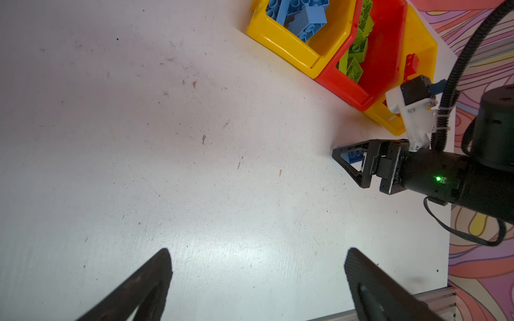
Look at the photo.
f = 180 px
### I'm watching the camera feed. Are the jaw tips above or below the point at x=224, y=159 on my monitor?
below

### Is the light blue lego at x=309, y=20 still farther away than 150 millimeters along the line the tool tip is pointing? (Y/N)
Y

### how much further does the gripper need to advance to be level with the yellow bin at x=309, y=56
about 22.5 centimeters

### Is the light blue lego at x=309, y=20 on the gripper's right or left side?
right

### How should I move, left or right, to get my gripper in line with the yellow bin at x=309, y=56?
right

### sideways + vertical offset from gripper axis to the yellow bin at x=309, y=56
right by 7.5 centimeters; up by 9.4 centimeters

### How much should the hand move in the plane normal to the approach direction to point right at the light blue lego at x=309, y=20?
right by 6.6 centimeters; up by 13.0 centimeters

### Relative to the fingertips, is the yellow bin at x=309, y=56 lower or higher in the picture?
higher

